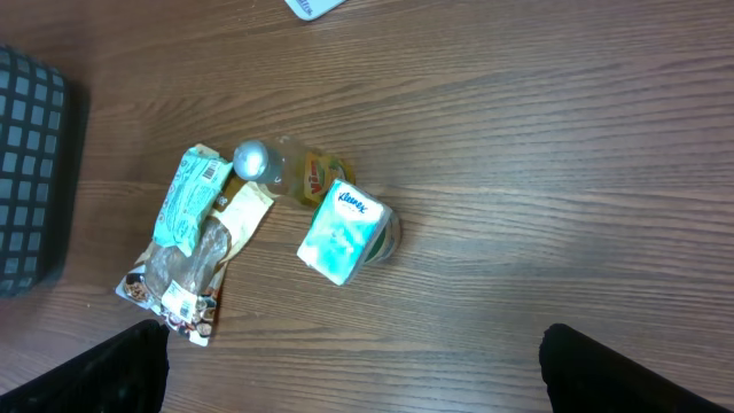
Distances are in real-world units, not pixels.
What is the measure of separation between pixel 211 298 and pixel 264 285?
0.070 metres

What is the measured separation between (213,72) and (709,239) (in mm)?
580

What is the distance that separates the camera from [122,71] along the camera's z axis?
0.588 metres

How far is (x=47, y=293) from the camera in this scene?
602 millimetres

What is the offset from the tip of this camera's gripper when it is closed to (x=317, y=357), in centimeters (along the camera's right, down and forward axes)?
(-5.2, 13.9, 32.6)

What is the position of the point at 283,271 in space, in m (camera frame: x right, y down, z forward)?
(-0.096, 0.080, 0.447)

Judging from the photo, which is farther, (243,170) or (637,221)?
(637,221)

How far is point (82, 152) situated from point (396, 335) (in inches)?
22.96

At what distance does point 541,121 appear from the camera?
360 millimetres

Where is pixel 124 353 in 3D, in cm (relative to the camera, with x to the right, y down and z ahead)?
(-5.0, 3.2, 7.8)

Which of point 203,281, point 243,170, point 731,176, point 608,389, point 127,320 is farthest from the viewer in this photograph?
point 127,320

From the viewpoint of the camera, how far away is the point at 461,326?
0.368 metres

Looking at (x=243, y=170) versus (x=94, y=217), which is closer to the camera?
(x=243, y=170)

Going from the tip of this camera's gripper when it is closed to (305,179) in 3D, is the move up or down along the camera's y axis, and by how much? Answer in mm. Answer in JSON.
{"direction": "up", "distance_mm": 56}

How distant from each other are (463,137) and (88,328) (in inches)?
23.95

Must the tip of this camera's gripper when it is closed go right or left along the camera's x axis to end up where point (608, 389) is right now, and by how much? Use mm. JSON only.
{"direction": "right", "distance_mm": 47}

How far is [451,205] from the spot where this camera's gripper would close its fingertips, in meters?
0.305

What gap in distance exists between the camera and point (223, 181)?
0.455 metres

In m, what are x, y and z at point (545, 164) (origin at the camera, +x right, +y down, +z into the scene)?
(0.175, -0.038, 0.356)

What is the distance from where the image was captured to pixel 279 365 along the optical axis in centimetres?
43.7

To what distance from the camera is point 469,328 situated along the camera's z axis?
365mm

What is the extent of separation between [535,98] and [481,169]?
86 millimetres

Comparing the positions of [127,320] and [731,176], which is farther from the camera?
[127,320]

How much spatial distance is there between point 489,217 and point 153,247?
426 millimetres

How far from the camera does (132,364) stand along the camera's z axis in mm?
80

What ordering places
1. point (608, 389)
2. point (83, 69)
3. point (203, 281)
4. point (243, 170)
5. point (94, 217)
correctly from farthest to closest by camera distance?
point (83, 69), point (94, 217), point (203, 281), point (243, 170), point (608, 389)

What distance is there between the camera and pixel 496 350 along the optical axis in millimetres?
355
